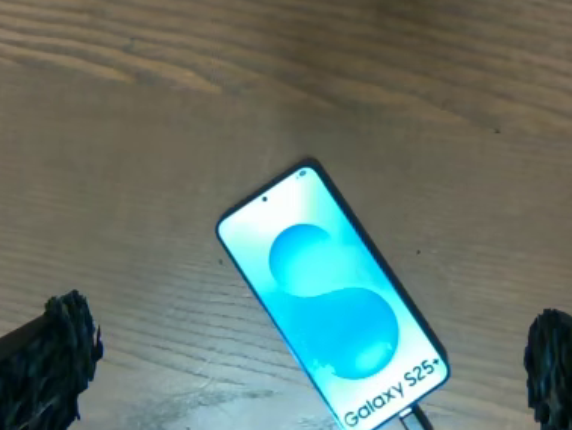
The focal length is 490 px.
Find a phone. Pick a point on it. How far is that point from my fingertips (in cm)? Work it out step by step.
Where the fingertips would meet: at (306, 340), depth ~ 9.5 cm
Phone: at (362, 341), depth ~ 29.6 cm
Forward = object depth - fingertip depth = 29.6 - 9.5 = 20.1 cm
Right of the fingertips ~ 3.2 cm
Down from the fingertips ~ 7.2 cm
Distance = sqrt(forward**2 + right**2 + down**2) = sqrt(20.1**2 + 3.2**2 + 7.2**2) = 21.6 cm
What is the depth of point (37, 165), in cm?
31.5
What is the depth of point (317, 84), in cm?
31.9
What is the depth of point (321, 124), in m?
0.317
